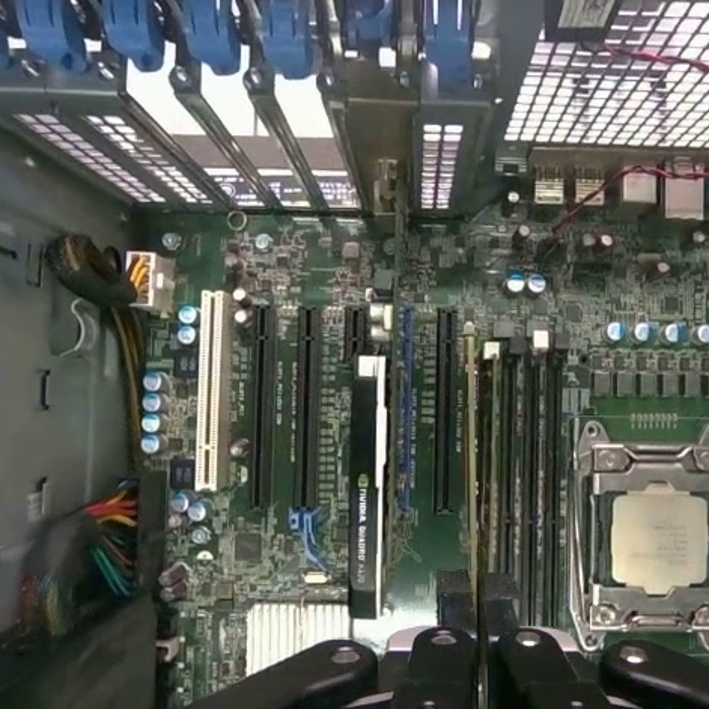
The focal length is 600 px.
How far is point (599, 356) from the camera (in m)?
0.272
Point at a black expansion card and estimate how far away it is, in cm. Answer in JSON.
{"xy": [366, 482], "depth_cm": 19.8}
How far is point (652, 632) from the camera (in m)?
0.265
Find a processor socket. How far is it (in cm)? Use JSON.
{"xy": [657, 544], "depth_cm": 26.2}
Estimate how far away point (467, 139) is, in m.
0.188
